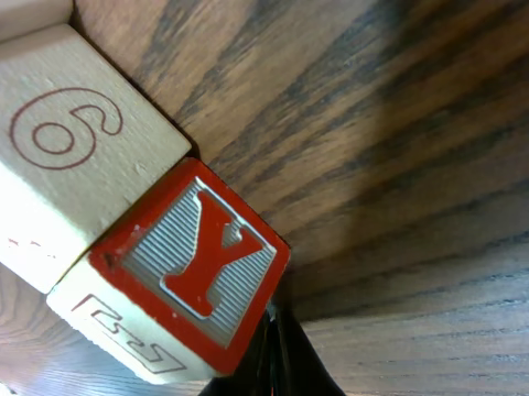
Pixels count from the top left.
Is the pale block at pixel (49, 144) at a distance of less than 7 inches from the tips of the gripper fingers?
yes
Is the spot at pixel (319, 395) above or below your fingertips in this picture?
below
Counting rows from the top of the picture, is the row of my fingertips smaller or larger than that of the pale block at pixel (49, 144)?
larger
